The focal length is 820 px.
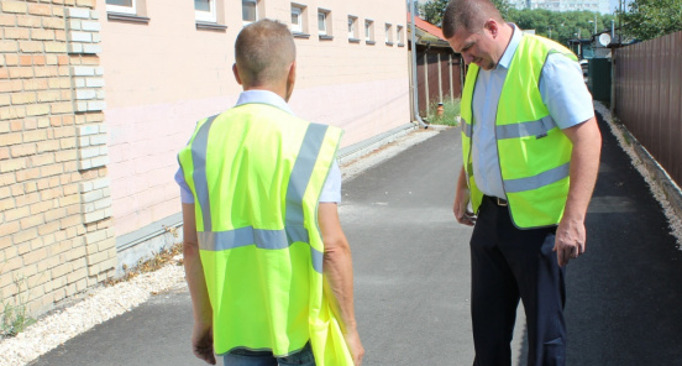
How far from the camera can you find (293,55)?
267 cm

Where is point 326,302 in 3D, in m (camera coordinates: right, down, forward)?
(-0.04, 0.37, 2.57)

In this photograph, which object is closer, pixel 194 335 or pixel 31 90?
pixel 194 335

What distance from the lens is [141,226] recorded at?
8.43 meters

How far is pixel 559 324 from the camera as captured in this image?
11.6 ft

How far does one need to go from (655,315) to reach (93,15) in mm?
5149

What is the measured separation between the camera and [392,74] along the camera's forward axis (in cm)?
2182

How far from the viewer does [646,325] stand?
5.38m

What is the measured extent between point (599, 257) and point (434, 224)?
8.34 ft

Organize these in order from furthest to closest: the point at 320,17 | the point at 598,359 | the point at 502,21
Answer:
the point at 320,17, the point at 598,359, the point at 502,21

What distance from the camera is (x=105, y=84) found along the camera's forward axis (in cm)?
773

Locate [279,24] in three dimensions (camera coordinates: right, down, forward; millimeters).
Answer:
(-192, -502, 2643)

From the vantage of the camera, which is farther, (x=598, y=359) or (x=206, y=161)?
(x=598, y=359)

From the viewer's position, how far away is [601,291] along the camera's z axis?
628 cm

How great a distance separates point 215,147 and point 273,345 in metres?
0.62

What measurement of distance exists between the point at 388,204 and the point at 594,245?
147 inches

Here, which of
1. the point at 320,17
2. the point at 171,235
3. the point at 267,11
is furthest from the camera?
the point at 320,17

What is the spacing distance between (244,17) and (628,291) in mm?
7630

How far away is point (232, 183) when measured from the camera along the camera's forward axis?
2474 mm

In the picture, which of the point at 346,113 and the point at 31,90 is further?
the point at 346,113

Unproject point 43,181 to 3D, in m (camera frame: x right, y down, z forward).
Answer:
(-2.26, -0.01, 6.40)

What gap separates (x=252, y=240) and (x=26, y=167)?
4242mm

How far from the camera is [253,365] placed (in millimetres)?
2653
